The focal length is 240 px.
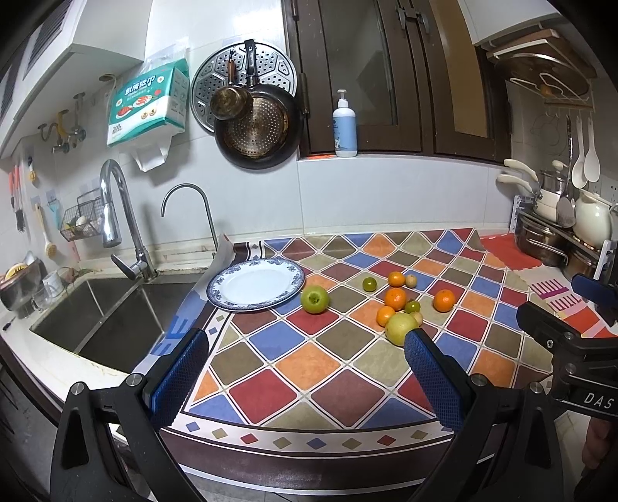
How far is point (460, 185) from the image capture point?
1.844 ft

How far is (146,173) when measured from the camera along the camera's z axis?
0.571m

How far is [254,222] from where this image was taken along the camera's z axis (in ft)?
2.105

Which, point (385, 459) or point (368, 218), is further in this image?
point (368, 218)

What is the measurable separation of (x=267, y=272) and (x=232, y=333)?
0.209 metres

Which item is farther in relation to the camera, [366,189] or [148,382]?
[366,189]

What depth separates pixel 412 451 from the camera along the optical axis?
0.171 metres

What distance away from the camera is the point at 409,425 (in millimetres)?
202

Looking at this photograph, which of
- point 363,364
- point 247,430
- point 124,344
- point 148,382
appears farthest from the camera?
point 124,344

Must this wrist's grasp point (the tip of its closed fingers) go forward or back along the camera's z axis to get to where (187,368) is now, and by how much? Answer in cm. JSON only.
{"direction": "back", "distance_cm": 4.7}

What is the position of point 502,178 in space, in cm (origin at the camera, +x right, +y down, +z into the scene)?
(60.1, -25.6, 50.6)

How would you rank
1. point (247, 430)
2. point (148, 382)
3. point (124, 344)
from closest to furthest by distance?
point (148, 382) → point (247, 430) → point (124, 344)

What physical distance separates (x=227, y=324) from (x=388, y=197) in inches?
19.73

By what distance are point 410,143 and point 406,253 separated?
12.86 inches

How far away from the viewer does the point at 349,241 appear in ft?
2.027

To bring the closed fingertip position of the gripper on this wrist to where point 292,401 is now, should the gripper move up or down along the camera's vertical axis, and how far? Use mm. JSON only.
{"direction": "down", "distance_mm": 135}

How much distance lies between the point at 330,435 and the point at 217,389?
0.160 m

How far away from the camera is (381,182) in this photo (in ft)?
1.899

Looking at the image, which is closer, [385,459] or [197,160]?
[385,459]

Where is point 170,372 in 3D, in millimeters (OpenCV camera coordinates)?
(-51, 42, 73)

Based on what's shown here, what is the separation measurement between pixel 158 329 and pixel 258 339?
24.9 centimetres

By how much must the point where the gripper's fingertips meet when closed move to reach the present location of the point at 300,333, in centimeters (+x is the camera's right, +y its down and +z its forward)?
(-0.9, 7.9, 23.9)

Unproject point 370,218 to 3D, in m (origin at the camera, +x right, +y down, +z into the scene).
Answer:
(0.175, -0.120, 0.626)

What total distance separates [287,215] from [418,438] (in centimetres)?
57.5

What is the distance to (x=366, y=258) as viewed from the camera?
57.9 centimetres

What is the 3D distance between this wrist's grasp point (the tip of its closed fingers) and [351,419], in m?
0.180

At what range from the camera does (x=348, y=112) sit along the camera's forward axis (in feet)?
1.649
